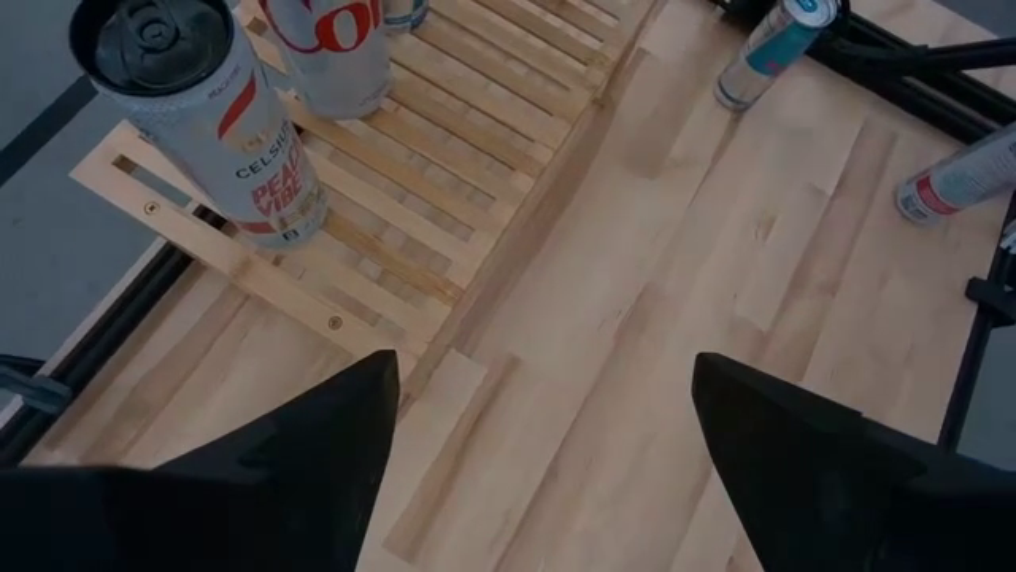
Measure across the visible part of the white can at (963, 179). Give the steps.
Physical size: about 5.5 cm
Edge pixels: (952, 156), (976, 204)
Size in pixels = sqrt((976 - 952)^2 + (204 - 156)^2) = 54 px
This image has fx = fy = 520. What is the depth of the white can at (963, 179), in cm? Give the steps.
Distance from the camera = focal length * physical size / size in pixels = 520 * 5.5 / 54 = 53.0 cm
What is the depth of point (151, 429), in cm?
43.6
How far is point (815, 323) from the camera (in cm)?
54.0
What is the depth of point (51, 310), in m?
1.26
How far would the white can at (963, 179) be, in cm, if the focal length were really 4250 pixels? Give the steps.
Distance from the camera = focal length * physical size / size in pixels = 4250 * 5.5 / 54 = 432.9 cm
